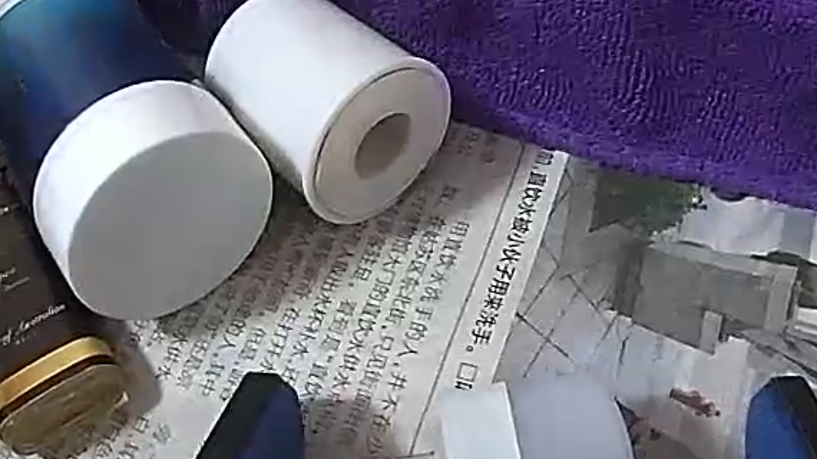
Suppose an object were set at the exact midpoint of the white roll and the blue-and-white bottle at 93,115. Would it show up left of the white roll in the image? yes
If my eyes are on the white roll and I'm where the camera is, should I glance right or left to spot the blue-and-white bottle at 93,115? left
